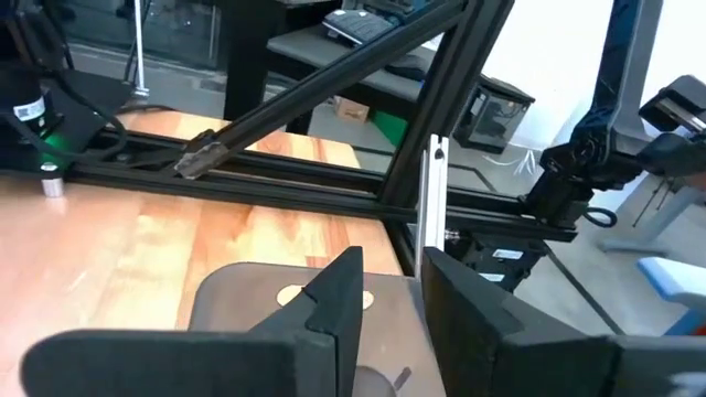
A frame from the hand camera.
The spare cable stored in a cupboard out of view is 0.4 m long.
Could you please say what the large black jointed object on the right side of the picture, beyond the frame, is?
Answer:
A robot arm
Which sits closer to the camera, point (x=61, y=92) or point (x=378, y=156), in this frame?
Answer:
Point (x=61, y=92), I think.
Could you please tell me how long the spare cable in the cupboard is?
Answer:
0.4 m
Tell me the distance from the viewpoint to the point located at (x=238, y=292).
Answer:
Somewhere near 0.6 ft.
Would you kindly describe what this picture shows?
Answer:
A black two-fingered gripper is held over a grey-brown object by a wooden tabletop, with a black metal frame, a robot arm and a desk with a keyboard beyond.
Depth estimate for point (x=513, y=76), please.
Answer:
It's roughly 9.8 ft from the lens.
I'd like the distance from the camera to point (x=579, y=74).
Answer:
I'd say 9.4 ft.
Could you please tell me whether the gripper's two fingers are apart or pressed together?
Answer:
The two fingers are apart, with a gap between them.
